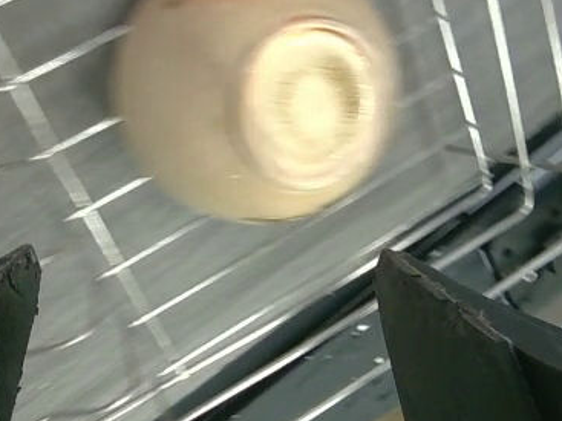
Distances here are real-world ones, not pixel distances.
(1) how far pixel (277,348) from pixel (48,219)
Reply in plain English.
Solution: It's about 15.2 centimeters.
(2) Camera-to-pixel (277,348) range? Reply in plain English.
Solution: About 35.2 centimeters.
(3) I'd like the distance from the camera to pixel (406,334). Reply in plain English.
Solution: 13.1 centimeters from the camera.
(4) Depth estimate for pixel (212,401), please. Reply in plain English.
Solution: 34.4 centimeters from the camera.
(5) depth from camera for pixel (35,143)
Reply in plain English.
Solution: The depth is 26.0 centimeters.
